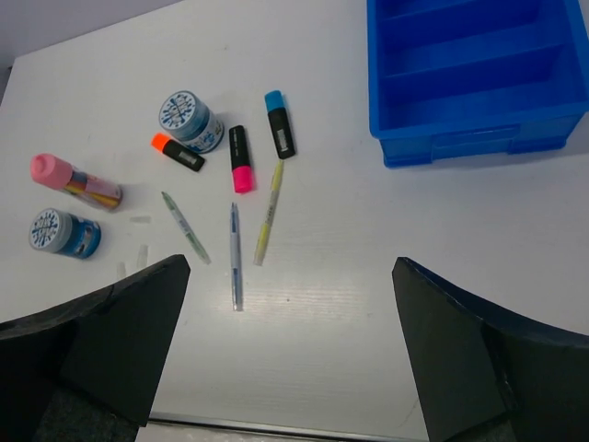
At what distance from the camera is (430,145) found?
1.255ft

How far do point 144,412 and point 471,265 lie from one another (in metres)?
0.350

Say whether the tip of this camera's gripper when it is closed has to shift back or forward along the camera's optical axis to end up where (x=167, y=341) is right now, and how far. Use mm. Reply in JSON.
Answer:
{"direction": "back", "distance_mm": 20}

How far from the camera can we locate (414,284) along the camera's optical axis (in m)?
0.122

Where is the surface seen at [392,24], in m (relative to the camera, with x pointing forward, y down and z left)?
(0.434, -0.235, -0.109)

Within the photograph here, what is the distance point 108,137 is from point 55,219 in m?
0.185

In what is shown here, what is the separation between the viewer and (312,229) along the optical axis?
45.0 centimetres

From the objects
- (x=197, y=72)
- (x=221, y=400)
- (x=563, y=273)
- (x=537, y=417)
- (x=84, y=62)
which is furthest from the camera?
(x=84, y=62)

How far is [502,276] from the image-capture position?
365 millimetres

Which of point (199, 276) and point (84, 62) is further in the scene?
point (84, 62)

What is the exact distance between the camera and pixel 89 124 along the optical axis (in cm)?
65.6

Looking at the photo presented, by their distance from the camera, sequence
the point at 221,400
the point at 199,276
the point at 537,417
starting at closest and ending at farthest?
the point at 537,417 → the point at 221,400 → the point at 199,276

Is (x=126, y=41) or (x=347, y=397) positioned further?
(x=126, y=41)

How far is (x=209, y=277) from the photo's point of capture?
48.0cm

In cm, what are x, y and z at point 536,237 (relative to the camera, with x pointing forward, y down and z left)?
(36.4, 1.9, -23.8)

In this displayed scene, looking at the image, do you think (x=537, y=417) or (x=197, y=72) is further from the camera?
(x=197, y=72)

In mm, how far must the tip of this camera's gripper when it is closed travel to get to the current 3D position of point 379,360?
281

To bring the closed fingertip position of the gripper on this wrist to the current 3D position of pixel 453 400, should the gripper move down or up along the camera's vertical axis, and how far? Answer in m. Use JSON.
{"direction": "down", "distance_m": 0.027}

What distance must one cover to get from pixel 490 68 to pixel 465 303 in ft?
1.262

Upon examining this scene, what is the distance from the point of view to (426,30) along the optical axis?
44.0cm

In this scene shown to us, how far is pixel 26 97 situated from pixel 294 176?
66.6cm

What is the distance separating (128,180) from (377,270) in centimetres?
42.3

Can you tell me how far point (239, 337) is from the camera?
0.441m

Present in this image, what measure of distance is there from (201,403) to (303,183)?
299mm

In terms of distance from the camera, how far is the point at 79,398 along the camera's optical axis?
79 millimetres

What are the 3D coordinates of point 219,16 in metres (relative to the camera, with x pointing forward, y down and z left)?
(0.621, -0.351, 0.144)

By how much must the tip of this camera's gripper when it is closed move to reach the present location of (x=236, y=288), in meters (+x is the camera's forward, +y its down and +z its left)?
(0.310, 0.070, 0.078)
